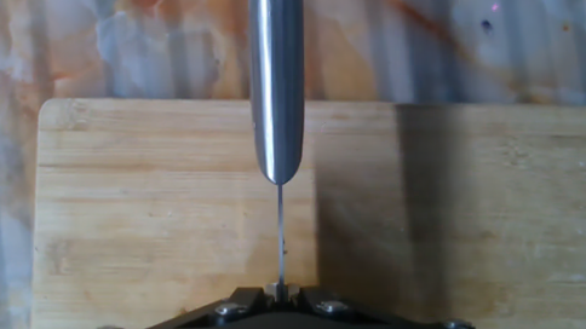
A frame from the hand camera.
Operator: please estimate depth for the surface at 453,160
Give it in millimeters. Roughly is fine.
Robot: Approx. 304 mm.
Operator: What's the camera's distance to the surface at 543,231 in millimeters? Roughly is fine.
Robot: Approx. 303 mm.
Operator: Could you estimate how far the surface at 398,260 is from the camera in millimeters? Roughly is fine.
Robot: Approx. 303 mm.
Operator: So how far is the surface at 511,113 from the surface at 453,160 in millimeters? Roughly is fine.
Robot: Approx. 42 mm.
